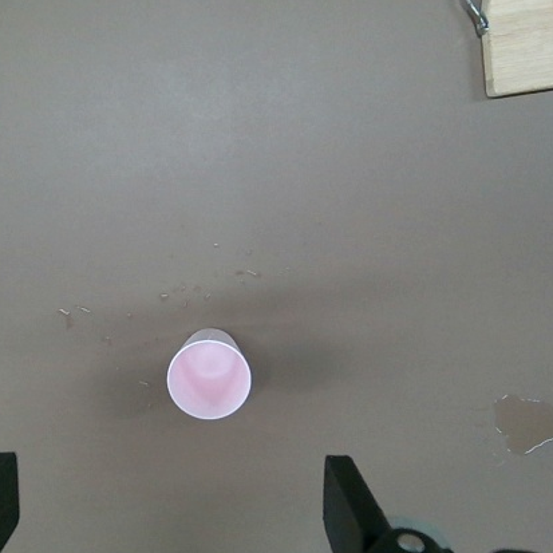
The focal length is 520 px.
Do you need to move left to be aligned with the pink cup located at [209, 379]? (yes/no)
No.

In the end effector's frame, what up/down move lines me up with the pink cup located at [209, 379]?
Down by 3.4 in.

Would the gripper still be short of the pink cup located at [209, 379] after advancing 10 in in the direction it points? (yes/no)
Yes.

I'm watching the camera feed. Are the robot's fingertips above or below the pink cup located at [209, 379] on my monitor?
Below.

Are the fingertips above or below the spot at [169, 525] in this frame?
Above.

